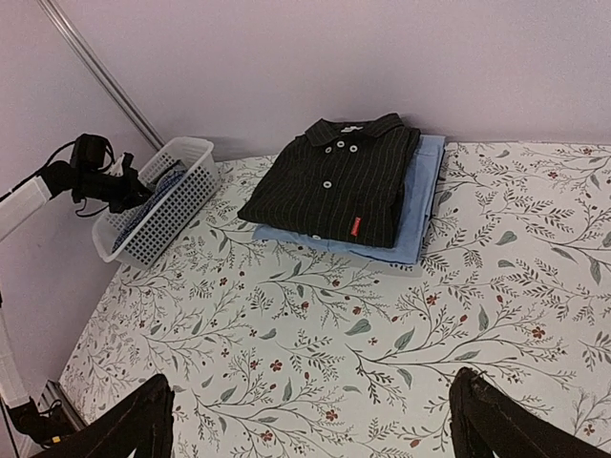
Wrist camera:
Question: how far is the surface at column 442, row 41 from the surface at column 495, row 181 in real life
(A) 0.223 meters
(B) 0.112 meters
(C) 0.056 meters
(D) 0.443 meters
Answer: A

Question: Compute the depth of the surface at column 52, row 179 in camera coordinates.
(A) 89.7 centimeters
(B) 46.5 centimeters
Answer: B

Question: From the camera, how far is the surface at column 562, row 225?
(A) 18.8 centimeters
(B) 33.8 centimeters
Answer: B

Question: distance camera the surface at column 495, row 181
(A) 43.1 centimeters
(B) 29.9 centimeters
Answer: A

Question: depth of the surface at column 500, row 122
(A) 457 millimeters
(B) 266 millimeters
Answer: A

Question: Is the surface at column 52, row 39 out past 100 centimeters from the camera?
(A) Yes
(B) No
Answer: B

